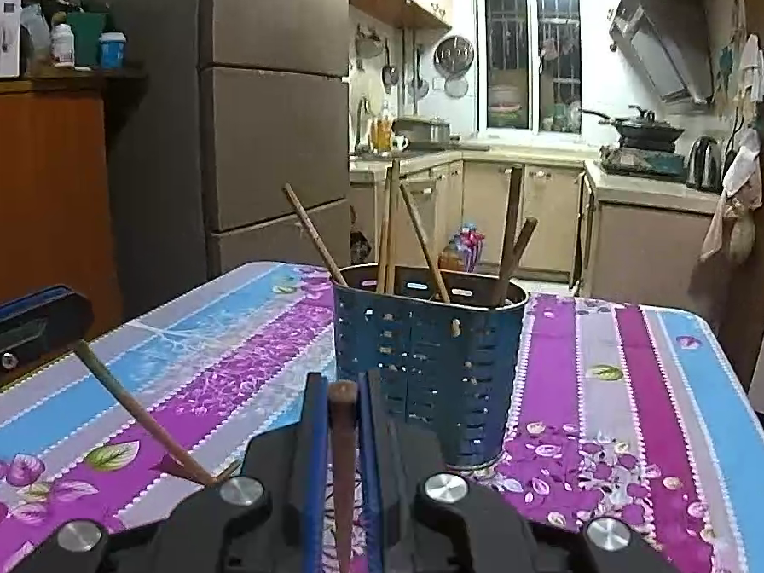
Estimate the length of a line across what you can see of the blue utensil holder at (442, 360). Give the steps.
Physical span ≈ 13.9 cm
Edge pixels: (335, 352), (514, 378)
Span in pixels = √((514 - 335)² + (378 - 352)²) = 181 px
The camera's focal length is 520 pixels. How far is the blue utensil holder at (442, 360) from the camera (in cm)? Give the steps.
Distance from the camera = focal length · physical span / span in pixels = 520 · 13.9 / 181 = 39.9 cm
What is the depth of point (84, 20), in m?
0.92
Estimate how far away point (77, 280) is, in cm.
103.0
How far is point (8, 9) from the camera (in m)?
0.79
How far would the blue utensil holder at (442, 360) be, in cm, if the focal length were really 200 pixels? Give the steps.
Distance from the camera = focal length · physical span / span in pixels = 200 · 13.9 / 181 = 15.4 cm
